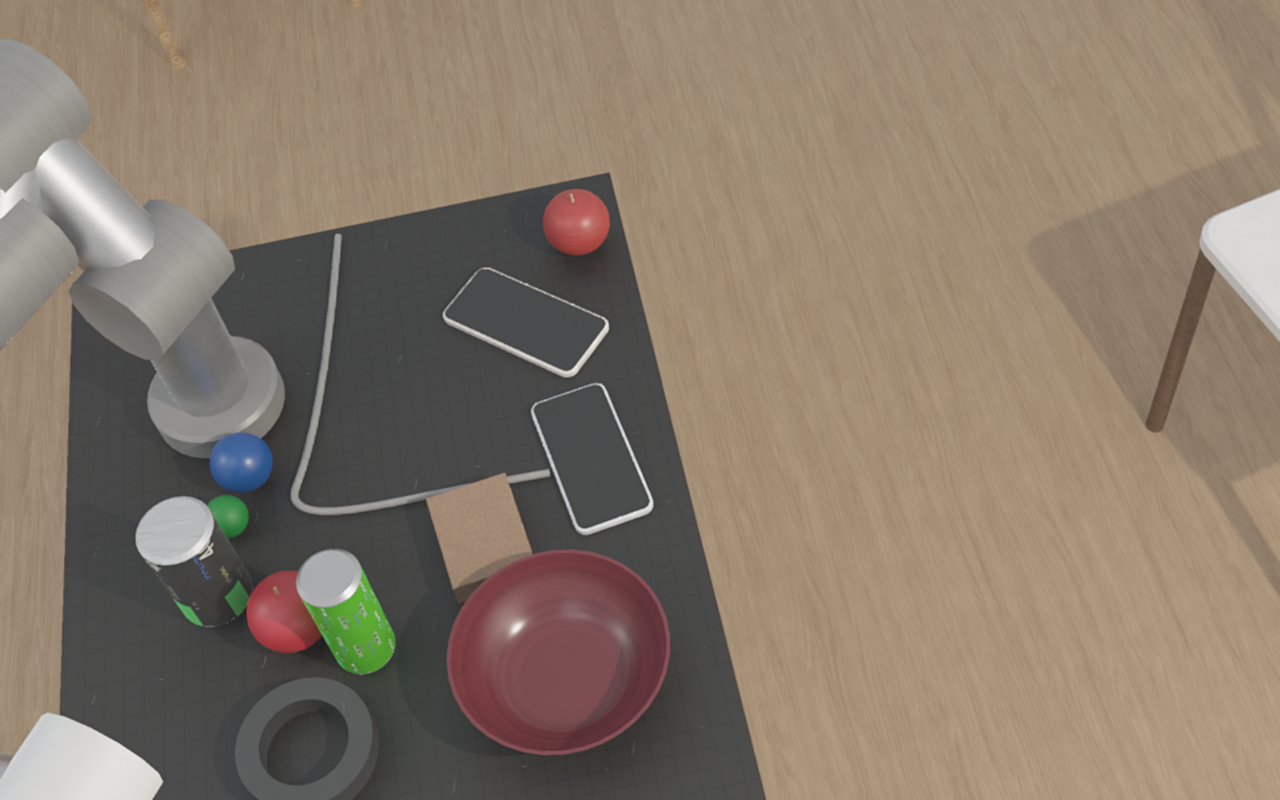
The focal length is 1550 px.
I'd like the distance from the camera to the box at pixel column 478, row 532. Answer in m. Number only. 1.39
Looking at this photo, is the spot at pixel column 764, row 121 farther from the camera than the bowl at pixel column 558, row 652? Yes.
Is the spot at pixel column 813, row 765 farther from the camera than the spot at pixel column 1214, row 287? No.
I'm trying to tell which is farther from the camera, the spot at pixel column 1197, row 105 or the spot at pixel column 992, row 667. spot at pixel column 1197, row 105
